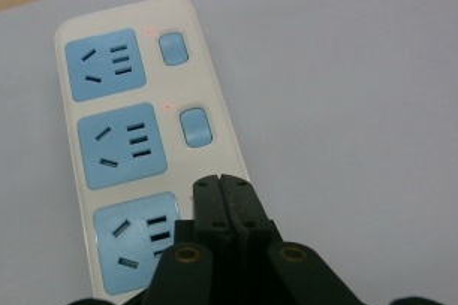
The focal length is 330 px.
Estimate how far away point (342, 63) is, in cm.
18.0
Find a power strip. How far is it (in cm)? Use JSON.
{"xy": [150, 127], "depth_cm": 14.0}
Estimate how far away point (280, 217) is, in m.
0.156
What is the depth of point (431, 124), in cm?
16.7
